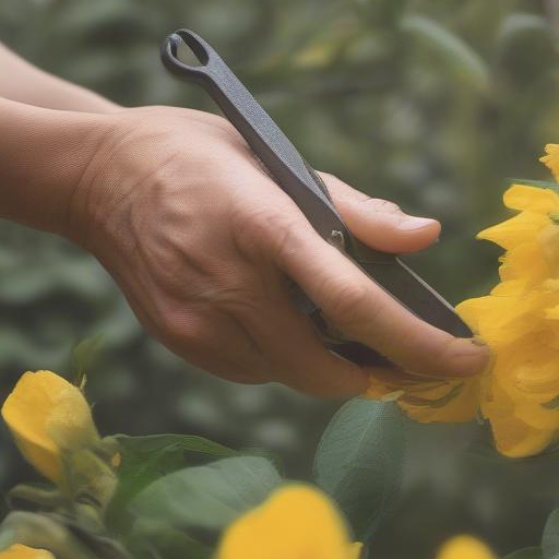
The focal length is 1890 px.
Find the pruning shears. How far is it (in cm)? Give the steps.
Position in the image: (308, 199)
Endpoints: (177, 31), (455, 336)
Apparent span = √((455 - 177)² + (336 - 31)²) = 413 px
Actual span ≈ 19.1 cm
Depth = focal length · actual span / apparent span = 1890 · 19.1 / 413 = 87.4 cm
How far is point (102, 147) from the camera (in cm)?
93.6
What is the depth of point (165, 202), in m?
0.89
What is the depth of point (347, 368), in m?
0.85
